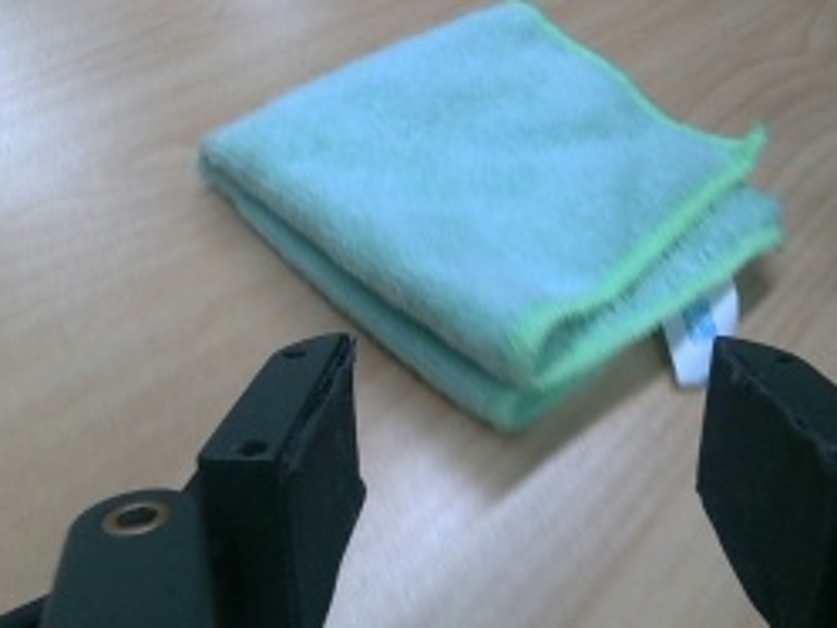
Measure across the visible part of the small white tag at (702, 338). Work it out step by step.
Real size ≈ 1.7 cm
Edges: (671, 347), (733, 331)
Size in the image = √((733 − 671)² + (347 − 331)²) = 64 px
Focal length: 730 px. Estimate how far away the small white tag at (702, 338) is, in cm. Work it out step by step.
Distance from the camera = focal length × real size / size in the image = 730 × 1.7 / 64 = 19.4 cm
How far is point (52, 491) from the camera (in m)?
0.152
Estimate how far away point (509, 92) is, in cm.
21.6
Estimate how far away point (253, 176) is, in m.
0.189
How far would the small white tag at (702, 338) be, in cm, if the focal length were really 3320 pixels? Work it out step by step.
Distance from the camera = focal length × real size / size in the image = 3320 × 1.7 / 64 = 88.2 cm
